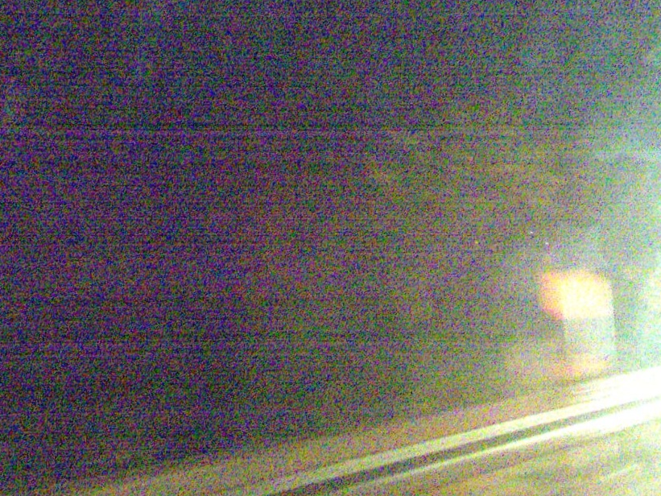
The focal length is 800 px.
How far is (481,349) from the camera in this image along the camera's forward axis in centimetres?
894

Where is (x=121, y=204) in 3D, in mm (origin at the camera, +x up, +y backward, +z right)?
(395, -7583, -1993)

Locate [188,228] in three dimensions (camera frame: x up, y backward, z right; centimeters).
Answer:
(18, -780, -139)

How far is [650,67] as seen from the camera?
4626cm

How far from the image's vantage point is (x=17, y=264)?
6.73 meters

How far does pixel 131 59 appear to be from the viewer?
4760 cm

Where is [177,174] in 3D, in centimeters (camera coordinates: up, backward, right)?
(77, -868, -167)

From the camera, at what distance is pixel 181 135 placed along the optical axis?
8.01 metres

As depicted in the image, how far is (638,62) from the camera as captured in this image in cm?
4833

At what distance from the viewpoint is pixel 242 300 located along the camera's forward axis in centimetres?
734

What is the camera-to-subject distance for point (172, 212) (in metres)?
8.27

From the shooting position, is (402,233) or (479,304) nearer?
(479,304)

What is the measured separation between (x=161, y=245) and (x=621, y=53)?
5019 cm

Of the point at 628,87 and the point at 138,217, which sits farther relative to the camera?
the point at 628,87

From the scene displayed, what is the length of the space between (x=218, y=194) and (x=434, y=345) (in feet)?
8.85

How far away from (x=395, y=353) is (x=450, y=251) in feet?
5.03

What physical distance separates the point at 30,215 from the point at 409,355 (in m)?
4.06

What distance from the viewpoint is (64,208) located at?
6.87m

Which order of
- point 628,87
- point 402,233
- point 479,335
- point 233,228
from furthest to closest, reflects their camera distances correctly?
point 628,87
point 402,233
point 479,335
point 233,228

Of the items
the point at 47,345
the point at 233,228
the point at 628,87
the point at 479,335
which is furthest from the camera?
the point at 628,87

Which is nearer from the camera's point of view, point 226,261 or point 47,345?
point 47,345

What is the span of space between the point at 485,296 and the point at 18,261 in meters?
4.69

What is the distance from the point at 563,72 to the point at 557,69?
379mm
